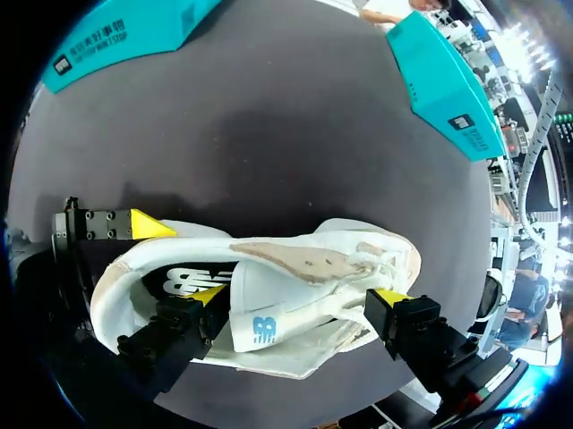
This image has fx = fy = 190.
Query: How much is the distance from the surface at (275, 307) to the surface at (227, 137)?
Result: From the surface at (275, 307) to the surface at (227, 137) it is 0.163 m.
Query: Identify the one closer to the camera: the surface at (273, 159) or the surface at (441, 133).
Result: Between the surface at (273, 159) and the surface at (441, 133), the one more in the foreground is the surface at (273, 159).
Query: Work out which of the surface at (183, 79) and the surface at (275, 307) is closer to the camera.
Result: Looking at the surface at (183, 79) and the surface at (275, 307), the camera sits closer to the surface at (275, 307).
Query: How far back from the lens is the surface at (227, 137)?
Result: As far as I can tell, the surface at (227, 137) is 0.169 m from the camera.
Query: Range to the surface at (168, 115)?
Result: The picture puts the surface at (168, 115) at a depth of 0.144 m.
